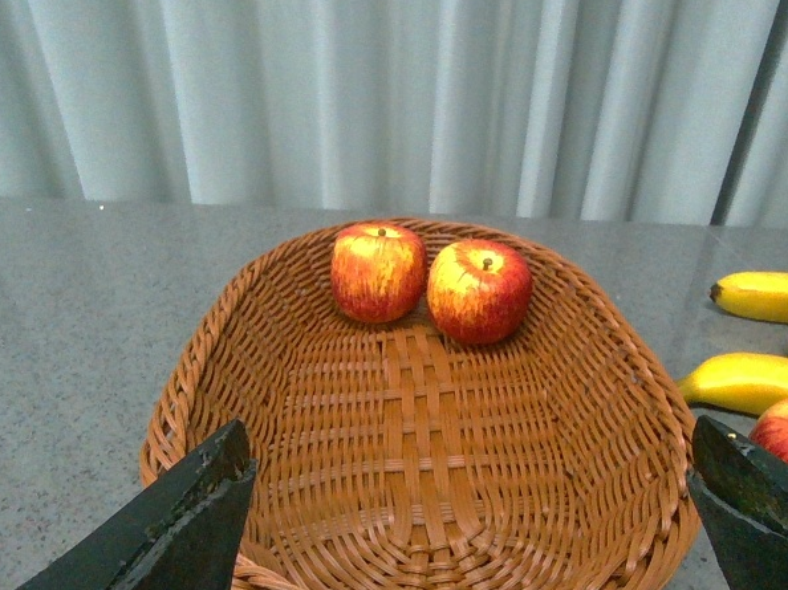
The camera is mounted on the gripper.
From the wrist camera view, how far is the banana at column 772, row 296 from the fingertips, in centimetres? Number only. 44.2
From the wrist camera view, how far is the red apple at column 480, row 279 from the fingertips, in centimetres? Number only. 24.3
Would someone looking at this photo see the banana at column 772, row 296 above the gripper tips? yes
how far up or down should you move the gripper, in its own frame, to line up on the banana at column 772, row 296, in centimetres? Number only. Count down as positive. 13.5
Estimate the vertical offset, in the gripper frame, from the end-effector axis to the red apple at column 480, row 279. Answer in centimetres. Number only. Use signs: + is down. 8.1
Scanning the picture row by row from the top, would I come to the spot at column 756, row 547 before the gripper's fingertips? no
